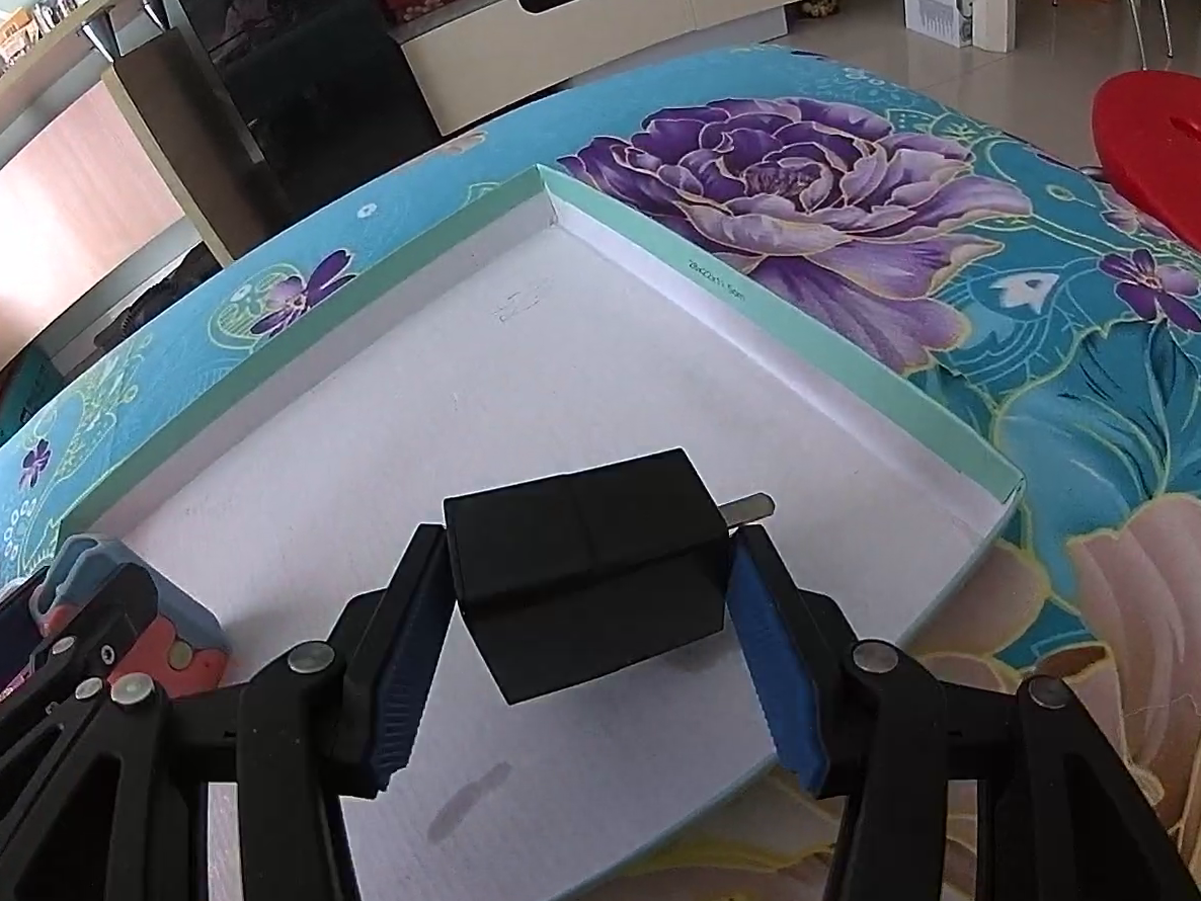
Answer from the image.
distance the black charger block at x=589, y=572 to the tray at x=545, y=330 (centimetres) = 14
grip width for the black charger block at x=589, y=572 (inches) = 2
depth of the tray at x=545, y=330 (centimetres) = 23
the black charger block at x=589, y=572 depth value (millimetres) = 107
